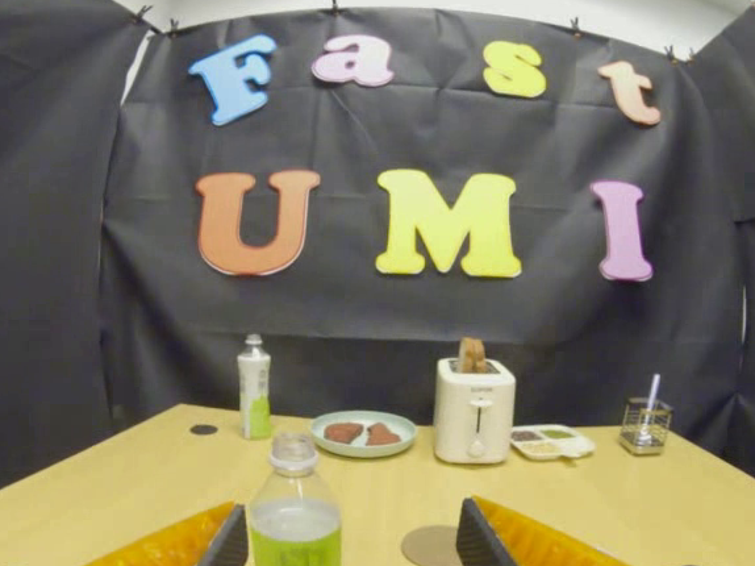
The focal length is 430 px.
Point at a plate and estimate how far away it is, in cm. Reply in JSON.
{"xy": [362, 433], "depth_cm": 80.4}
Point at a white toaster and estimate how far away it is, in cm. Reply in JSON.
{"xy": [476, 408], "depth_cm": 64.4}
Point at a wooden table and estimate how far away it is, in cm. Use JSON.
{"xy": [687, 514], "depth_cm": 38.2}
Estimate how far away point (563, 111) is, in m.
0.909
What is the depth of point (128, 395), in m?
1.016
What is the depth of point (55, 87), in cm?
67.4
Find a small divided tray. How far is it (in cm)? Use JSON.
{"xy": [553, 441], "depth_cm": 70.9}
